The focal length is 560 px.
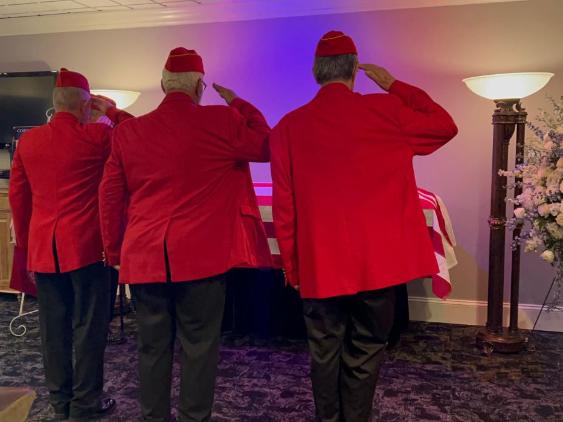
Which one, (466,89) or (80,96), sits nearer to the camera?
(80,96)

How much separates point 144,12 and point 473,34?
2.46 metres

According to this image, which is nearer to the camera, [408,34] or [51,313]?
[51,313]

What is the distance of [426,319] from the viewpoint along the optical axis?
4114 mm

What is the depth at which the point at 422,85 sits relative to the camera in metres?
4.00

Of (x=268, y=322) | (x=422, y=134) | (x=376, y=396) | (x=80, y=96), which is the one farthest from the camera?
(x=268, y=322)

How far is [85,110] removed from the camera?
7.76 feet

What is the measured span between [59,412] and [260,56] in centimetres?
290

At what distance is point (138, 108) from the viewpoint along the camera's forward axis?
15.0ft

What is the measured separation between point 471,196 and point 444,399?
5.49ft

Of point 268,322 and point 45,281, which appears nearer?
point 45,281

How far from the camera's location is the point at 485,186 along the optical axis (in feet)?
13.1

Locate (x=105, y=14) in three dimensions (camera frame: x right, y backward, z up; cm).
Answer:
(-143, -448, 160)

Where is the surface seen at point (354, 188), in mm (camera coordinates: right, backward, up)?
(248, -1932, 76)

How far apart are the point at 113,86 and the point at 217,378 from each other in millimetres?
2741

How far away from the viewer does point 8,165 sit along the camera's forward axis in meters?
5.01

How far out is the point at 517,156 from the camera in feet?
9.28

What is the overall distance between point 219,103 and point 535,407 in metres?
2.99

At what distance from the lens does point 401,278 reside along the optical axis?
1952mm

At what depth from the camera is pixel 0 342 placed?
11.6 ft

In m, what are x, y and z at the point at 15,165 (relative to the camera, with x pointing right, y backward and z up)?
(-1.14, -2.35, 0.20)

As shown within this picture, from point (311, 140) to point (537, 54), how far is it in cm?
256

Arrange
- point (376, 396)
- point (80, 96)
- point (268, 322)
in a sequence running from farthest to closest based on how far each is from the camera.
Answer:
point (268, 322), point (376, 396), point (80, 96)
